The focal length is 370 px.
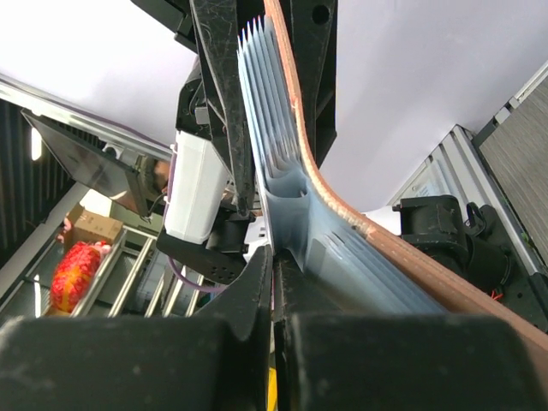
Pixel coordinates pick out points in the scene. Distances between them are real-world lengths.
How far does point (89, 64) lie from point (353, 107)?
476 millimetres

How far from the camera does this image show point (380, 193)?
0.785 meters

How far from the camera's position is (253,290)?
3.78 inches

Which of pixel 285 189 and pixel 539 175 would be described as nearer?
pixel 285 189

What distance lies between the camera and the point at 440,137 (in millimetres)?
685

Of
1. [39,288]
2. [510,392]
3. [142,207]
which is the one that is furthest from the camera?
[39,288]

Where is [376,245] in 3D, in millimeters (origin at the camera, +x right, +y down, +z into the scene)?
(24, 9, 87)

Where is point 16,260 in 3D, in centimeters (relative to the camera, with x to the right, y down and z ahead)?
(-272.9, 58.8, 393.2)

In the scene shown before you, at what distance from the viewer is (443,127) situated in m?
0.672

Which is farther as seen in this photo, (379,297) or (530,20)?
(530,20)

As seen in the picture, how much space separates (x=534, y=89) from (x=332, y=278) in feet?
1.950

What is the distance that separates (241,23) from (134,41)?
0.549 meters

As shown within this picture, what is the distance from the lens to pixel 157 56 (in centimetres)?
63.6

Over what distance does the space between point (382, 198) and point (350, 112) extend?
0.709ft

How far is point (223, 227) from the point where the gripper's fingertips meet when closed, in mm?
351

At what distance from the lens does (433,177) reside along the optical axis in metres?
0.670

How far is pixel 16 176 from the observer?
3.516 m

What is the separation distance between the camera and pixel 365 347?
0.032m

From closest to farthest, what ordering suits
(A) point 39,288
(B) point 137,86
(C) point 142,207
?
1. (B) point 137,86
2. (C) point 142,207
3. (A) point 39,288

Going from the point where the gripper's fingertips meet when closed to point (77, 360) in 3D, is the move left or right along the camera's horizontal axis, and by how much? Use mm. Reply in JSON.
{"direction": "left", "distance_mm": 16}

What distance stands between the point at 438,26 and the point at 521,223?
0.320 metres

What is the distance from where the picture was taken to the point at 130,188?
69.6 cm

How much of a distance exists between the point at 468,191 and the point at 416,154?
0.169m

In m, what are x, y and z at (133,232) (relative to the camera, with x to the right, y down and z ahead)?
(-1.607, 0.310, 4.250)

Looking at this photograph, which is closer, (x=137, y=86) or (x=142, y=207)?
(x=137, y=86)

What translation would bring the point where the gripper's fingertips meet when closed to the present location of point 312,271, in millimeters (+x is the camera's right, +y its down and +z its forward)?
(12, -1, -41)

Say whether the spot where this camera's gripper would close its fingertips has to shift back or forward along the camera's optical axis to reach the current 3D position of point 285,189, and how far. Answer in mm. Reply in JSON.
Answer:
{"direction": "back", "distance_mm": 35}
